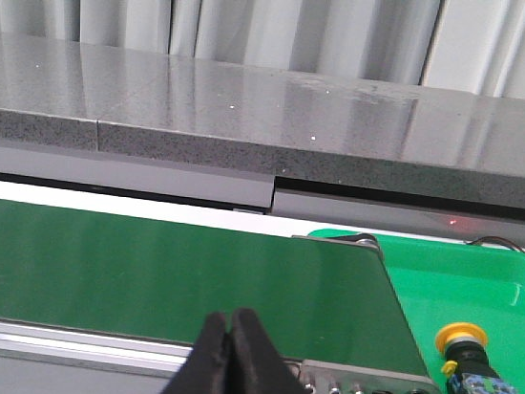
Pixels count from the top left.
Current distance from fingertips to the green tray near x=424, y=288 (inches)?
16.6
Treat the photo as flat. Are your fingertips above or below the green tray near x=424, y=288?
Below.
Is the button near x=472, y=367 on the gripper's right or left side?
right
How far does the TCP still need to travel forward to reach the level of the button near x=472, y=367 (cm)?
18.5
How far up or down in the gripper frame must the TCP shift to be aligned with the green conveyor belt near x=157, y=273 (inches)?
down by 3.4
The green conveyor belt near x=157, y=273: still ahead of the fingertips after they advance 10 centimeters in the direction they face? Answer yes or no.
Yes.
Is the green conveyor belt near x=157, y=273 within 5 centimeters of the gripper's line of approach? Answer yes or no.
No.
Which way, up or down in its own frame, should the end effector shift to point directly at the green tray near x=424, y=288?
down
